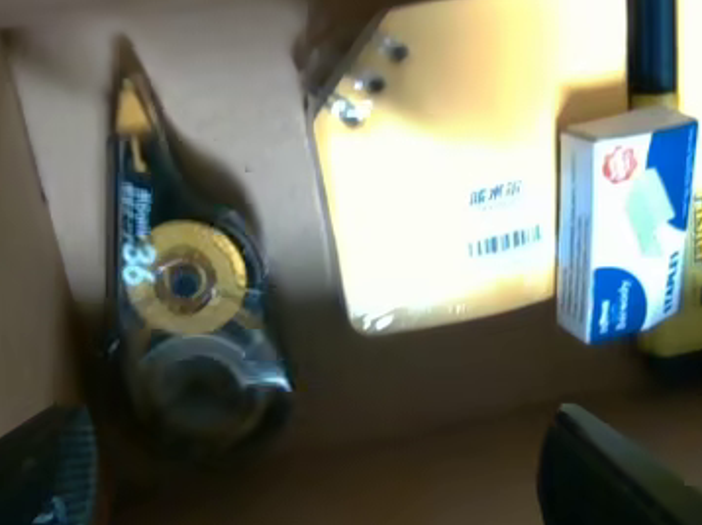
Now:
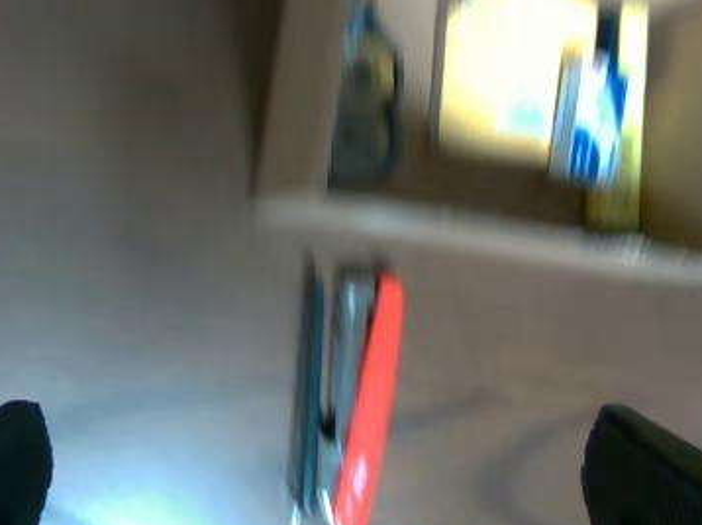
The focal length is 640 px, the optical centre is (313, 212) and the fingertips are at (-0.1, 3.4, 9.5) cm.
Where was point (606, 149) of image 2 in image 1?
[658, 281]
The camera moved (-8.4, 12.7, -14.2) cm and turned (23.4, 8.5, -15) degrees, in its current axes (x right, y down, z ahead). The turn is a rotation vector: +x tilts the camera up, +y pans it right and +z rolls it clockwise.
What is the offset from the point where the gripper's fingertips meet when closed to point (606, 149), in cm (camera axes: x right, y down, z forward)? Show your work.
In image 1: (658, 281)
Lens distortion: small
Corrected for the turn = (658, 281) rotated by (-23.4, -8.5, 15) degrees = (521, 646)
Shift in y = 646 - 149 = 497 px
Pixels from centre = 646 - 212 = 434 px
Depth = (focal length * move down - pixels from centre * move ahead) / shift = (640 * 12.7 - 434 * (-14.2)) / 497 = (8128 - (-6162.8)) / 497 = 14290.8 / 497 = 28.8 cm
Right of the camera = (x - centre x) * depth / focal length = (606 - 313) * 28.8 / 640 = 13.2 cm
Down from the camera = (y - centre y) * depth / focal length = (149 - 212) * 28.8 / 640 = -2.8 cm
Offset = (right, down, depth) - fingertips = (13.2, -2.8, 28.8) - (-0.1, 3.4, 9.5) = (13.3, -6.2, 19.3) cm
Between the fingers? no
